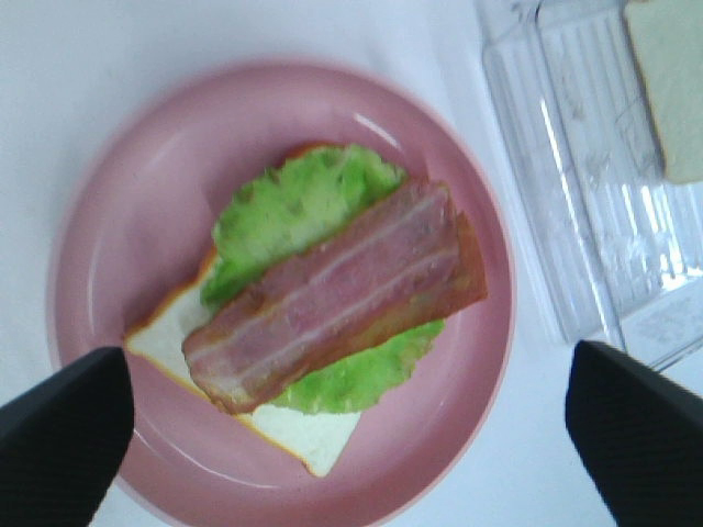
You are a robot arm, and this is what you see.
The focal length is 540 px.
**Suppose the plate at x=143, y=213 gets nudged to the left in the picture; would it end up more centred?**
no

**Which way, left or right, should the robot turn its wrist to bring the plate at x=143, y=213 to the middle of the picture?**
left

